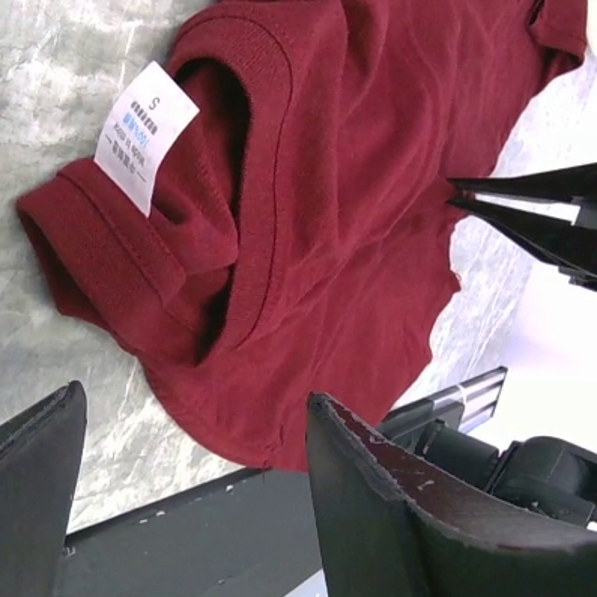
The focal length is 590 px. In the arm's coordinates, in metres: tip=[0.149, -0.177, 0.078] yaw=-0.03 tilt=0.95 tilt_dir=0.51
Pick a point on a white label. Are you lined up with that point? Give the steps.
White label: pixel (154, 110)
Going straight down, the gripper lands at: (32, 323)
Offset right in the picture ~ 0.021 m
Offset up in the picture ~ 0.066 m
Picture right, in the arm's axes = (cos(yaw), sin(yaw)) = (cos(-0.03), sin(-0.03)) = (1.000, -0.030)
Picture up, in the arm's axes = (-sin(yaw), cos(yaw)) = (0.030, 1.000)
Move = offset right * picture right + offset up * picture up = 0.021 * (1.000, -0.030) + 0.066 * (0.030, 1.000) = (0.023, 0.065) m
New position = tip + move = (0.149, -0.177) + (0.023, 0.065) = (0.172, -0.112) m
Distance to move = sqrt(0.023**2 + 0.065**2) = 0.069 m
Lined up (within 0.02 m)? 0.069 >= 0.02, so no
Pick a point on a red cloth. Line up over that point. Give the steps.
Red cloth: pixel (284, 274)
Going straight down, the gripper lands at: (32, 323)
Offset right in the picture ~ 0.079 m
Offset up in the picture ~ 0.005 m
Picture right, in the arm's axes = (cos(yaw), sin(yaw)) = (cos(-0.03), sin(-0.03)) = (1.000, -0.030)
Picture up, in the arm's axes = (-sin(yaw), cos(yaw)) = (0.030, 1.000)
Move = offset right * picture right + offset up * picture up = 0.079 * (1.000, -0.030) + 0.005 * (0.030, 1.000) = (0.079, 0.003) m
New position = tip + move = (0.149, -0.177) + (0.079, 0.003) = (0.228, -0.174) m
Distance to move = sqrt(0.079**2 + 0.003**2) = 0.079 m
Lined up before the move (within 0.02 m)? 0.079 >= 0.02, so no
